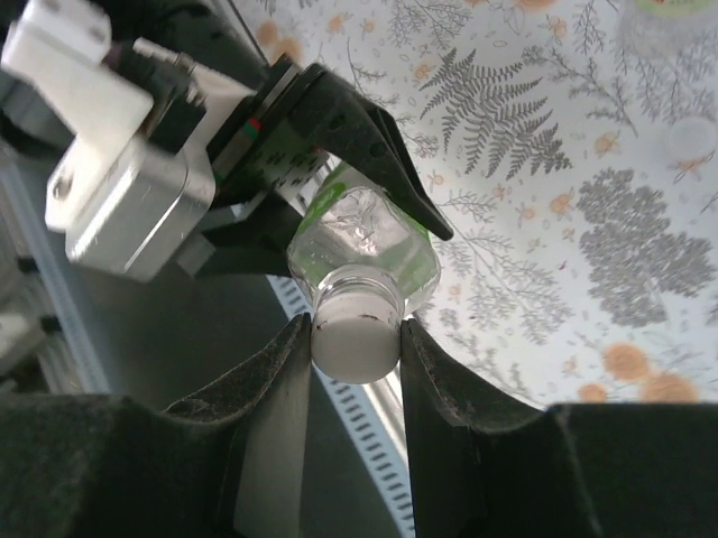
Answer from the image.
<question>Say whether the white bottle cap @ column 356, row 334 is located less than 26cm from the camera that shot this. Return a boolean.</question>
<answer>true</answer>
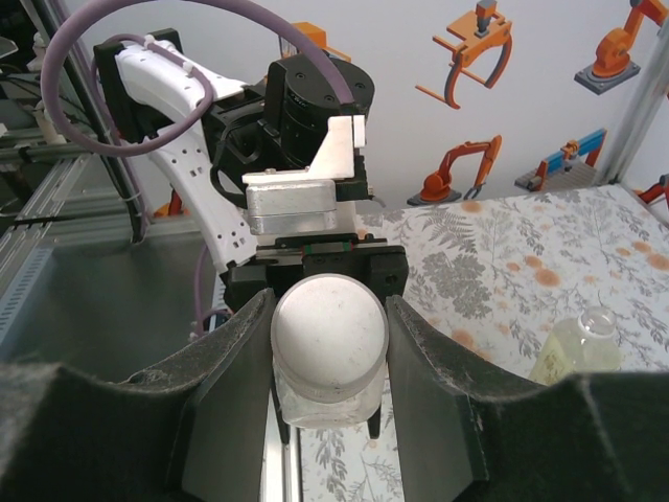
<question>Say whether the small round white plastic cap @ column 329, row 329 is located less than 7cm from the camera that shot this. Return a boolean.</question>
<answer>false</answer>
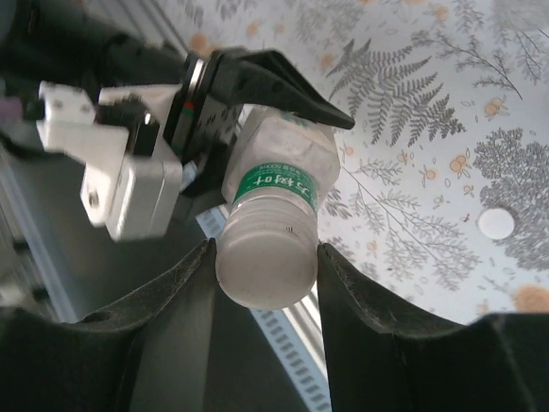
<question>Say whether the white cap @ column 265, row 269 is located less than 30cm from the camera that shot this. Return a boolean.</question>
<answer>true</answer>
